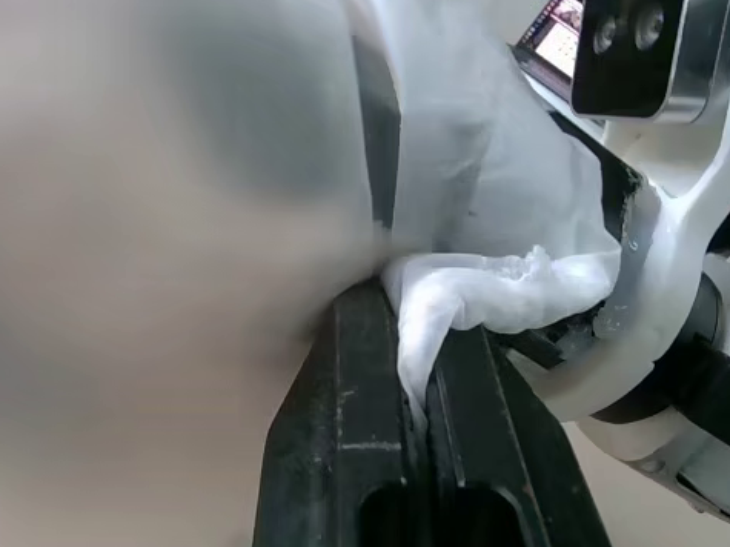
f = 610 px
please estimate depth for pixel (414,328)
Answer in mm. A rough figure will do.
70 mm
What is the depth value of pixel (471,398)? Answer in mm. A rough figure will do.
65 mm
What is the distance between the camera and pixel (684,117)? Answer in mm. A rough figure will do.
108 mm
